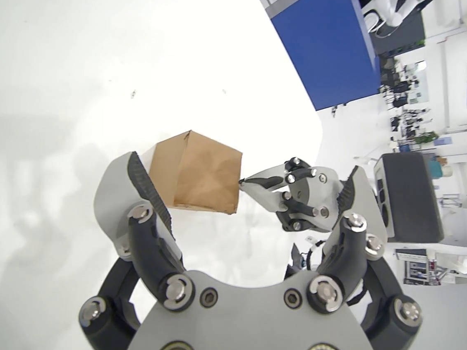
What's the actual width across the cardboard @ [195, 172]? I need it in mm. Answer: 110
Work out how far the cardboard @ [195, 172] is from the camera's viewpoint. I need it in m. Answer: 0.211
